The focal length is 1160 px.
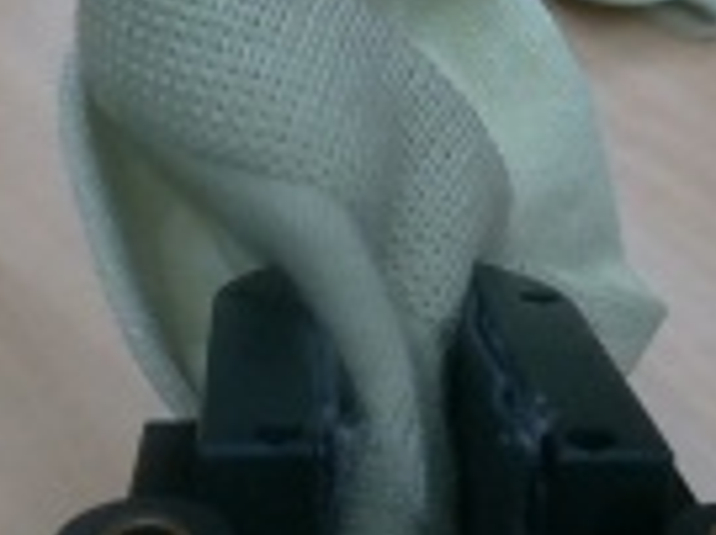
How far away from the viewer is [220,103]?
0.085 metres

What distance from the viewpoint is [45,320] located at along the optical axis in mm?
201

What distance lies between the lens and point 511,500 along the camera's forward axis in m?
0.079

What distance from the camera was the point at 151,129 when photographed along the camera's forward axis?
8.7cm

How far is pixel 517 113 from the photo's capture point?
0.105 metres

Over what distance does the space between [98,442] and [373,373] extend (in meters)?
0.112

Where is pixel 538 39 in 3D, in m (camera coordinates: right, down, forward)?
(0.016, -0.021, 0.107)

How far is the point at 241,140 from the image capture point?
0.282 ft

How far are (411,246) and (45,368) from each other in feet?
0.389

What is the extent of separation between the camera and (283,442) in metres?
0.076

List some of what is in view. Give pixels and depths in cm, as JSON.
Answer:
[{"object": "pale green sock", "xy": [342, 129], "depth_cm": 8.9}]

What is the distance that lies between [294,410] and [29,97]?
0.530 ft

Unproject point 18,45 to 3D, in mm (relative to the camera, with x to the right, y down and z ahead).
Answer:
(-68, -44, 228)

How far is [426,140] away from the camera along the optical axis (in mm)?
97
